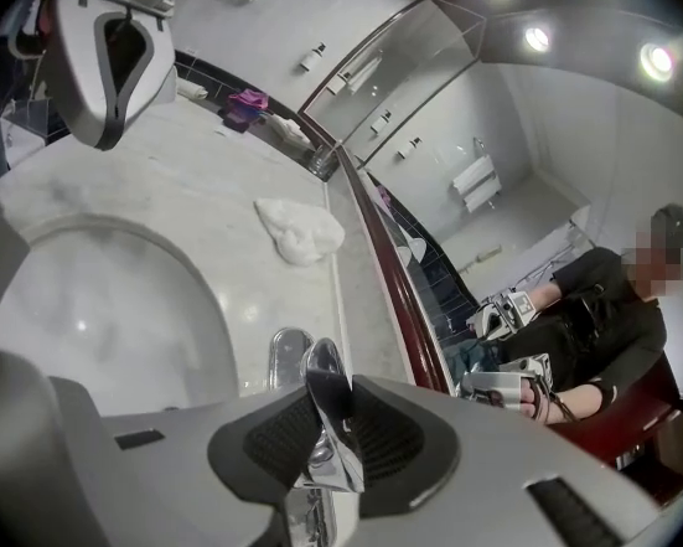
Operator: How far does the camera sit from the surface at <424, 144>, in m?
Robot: 1.061 m.
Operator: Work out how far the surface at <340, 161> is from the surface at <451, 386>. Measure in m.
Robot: 0.748 m.
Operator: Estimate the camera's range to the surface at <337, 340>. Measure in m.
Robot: 0.279 m.
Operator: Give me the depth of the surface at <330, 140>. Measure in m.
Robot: 0.774 m.
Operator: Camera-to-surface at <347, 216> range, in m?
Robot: 0.444 m.
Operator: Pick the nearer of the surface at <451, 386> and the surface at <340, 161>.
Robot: The surface at <451, 386>.
